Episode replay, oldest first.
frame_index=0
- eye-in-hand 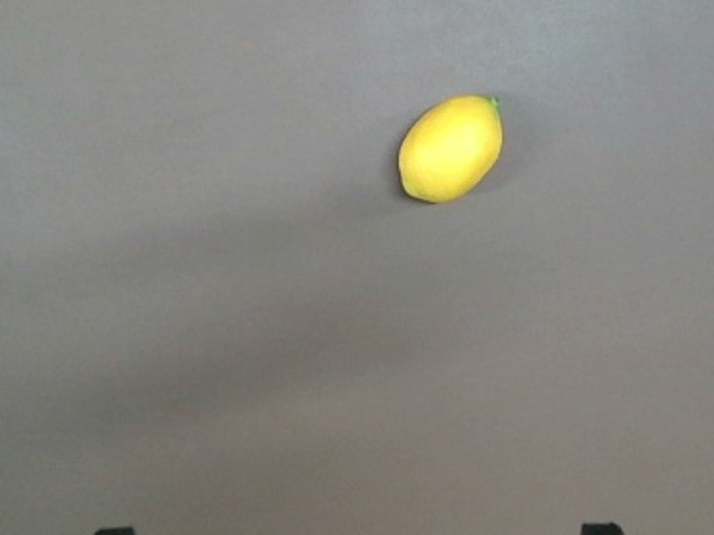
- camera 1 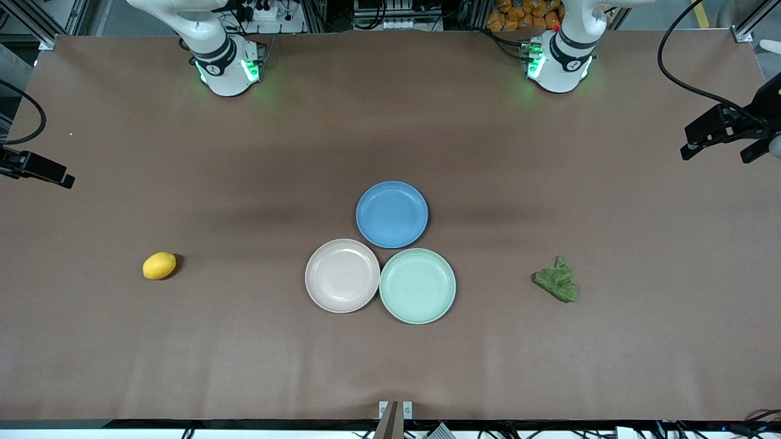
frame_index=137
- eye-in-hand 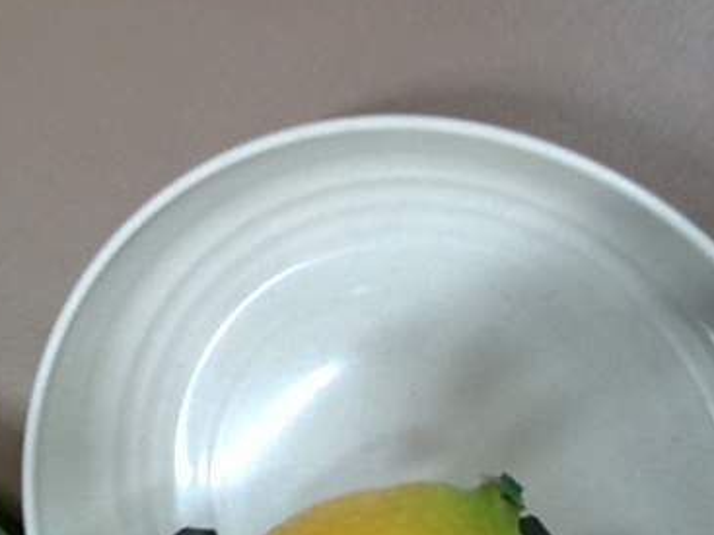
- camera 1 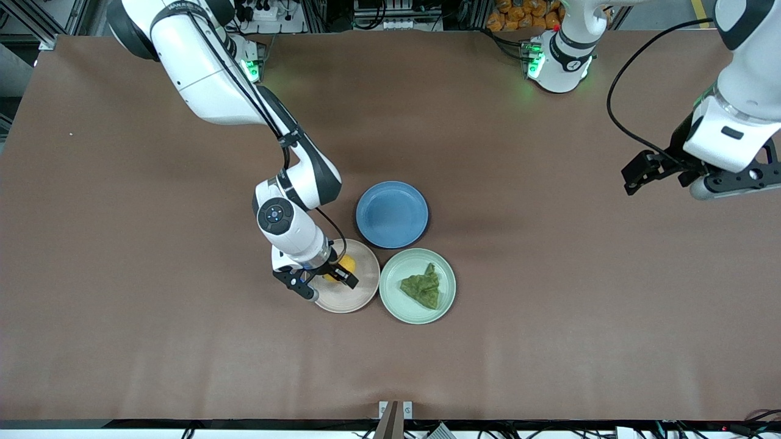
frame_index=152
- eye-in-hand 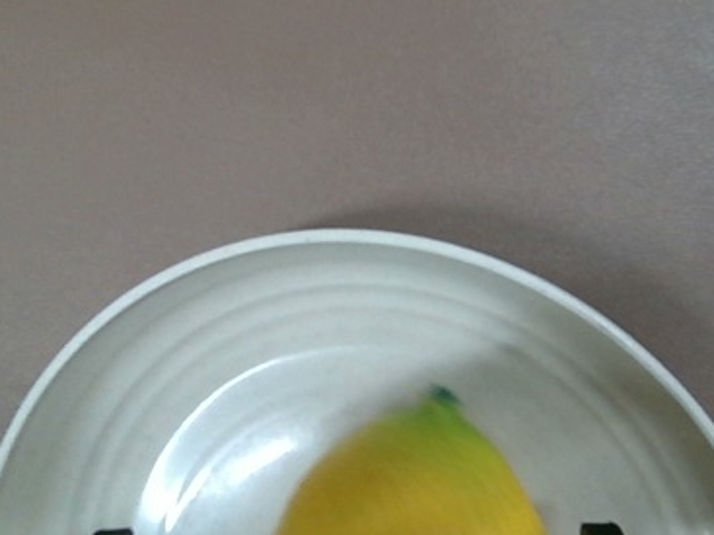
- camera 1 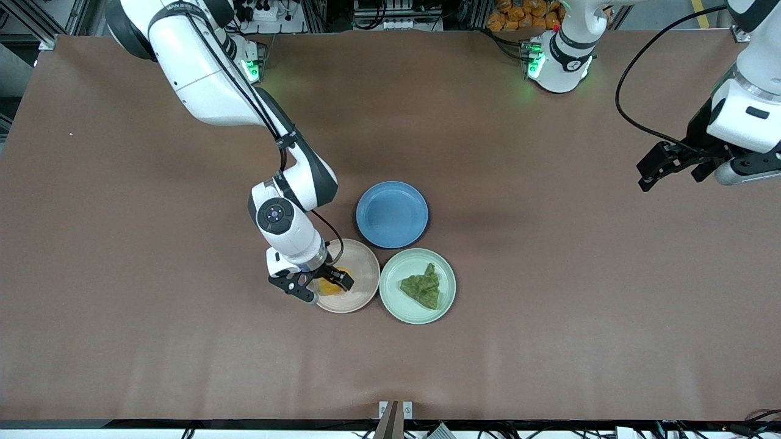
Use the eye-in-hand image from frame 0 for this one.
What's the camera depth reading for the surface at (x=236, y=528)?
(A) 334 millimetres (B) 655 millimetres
B
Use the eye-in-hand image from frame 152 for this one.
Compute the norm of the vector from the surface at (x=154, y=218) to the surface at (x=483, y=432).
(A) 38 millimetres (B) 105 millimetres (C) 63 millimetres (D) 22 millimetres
B
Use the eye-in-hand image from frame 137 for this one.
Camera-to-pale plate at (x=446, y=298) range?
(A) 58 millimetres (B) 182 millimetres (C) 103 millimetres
B
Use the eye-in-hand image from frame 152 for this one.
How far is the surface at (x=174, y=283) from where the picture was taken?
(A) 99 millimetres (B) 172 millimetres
B
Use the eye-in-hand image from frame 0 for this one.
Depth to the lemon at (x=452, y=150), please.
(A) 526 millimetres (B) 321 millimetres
A
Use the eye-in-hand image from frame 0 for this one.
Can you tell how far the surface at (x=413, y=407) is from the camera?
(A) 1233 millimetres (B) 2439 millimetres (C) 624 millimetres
C
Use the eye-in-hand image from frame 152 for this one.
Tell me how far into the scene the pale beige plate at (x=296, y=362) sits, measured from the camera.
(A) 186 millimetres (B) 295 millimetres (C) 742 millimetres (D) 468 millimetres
A
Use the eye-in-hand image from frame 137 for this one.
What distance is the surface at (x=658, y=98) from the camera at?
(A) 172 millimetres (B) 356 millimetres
A
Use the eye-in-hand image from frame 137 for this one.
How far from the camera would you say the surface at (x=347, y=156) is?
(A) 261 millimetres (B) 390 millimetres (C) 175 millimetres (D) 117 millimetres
C
